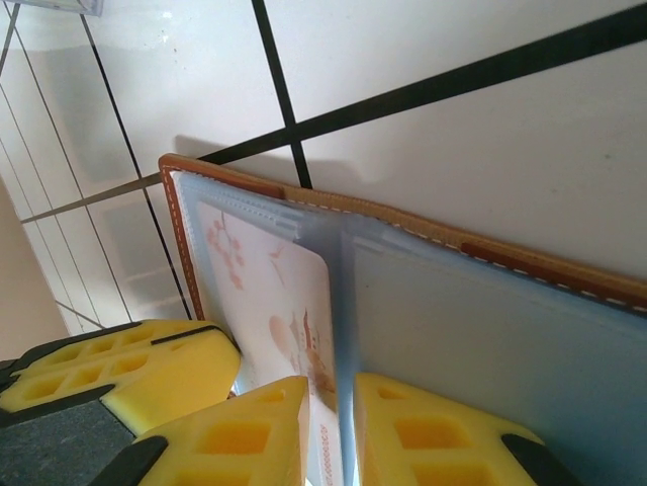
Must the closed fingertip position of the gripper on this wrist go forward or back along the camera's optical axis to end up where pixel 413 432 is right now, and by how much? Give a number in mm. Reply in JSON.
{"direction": "back", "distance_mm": 23}

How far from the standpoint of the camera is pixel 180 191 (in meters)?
0.118

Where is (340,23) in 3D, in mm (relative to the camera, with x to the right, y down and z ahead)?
(3, -41, 73)

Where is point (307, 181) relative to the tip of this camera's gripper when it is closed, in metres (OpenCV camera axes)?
(-0.006, -0.050, 0.001)

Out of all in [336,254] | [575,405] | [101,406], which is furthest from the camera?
[101,406]

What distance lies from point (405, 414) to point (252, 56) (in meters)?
0.083

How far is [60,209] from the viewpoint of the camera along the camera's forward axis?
29.1 centimetres

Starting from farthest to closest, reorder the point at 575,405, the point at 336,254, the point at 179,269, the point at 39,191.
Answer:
the point at 39,191
the point at 179,269
the point at 336,254
the point at 575,405

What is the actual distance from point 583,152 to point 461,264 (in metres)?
0.023

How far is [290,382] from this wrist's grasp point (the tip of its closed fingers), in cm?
1.4

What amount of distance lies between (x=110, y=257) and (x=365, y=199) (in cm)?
20.7

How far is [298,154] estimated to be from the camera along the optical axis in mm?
92

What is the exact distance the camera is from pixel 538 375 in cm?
6.1

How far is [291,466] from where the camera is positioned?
0.060 meters

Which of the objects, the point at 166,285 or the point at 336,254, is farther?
the point at 166,285

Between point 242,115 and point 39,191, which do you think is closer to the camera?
point 242,115

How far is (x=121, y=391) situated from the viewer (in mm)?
104

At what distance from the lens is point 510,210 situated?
6.3 cm

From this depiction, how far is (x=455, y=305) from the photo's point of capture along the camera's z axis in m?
0.066

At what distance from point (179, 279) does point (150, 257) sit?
27mm

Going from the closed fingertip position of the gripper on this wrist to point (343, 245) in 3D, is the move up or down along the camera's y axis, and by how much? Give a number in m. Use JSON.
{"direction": "up", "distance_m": 0.035}

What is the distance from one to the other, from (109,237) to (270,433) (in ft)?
0.654

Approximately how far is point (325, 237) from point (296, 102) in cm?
3.1

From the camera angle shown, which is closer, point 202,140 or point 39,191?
point 202,140

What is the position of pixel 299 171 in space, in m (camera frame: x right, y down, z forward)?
(-0.006, -0.018, 0.094)

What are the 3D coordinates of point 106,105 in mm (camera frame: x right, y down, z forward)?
(-89, -58, 162)

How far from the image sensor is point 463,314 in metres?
0.066
